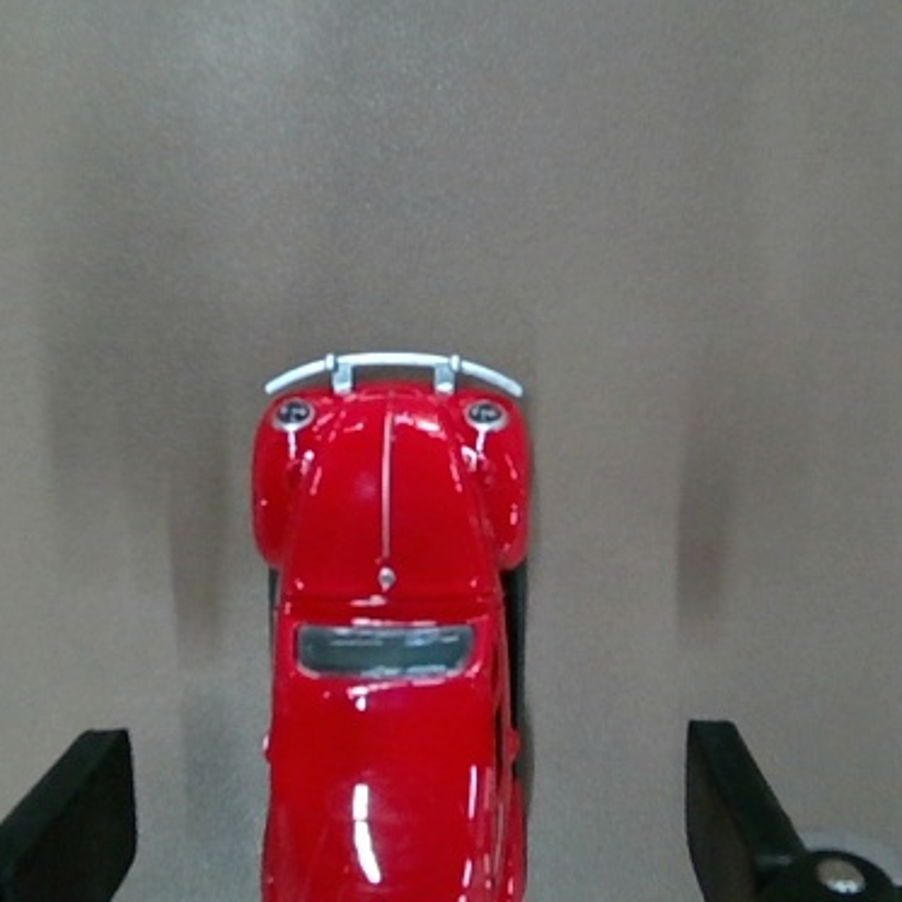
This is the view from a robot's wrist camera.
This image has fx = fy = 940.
### Find the gripper-frame vertical offset from the pointing axis to the red beetle toy at x=390, y=683. Measure in inches.
0.8 inches up

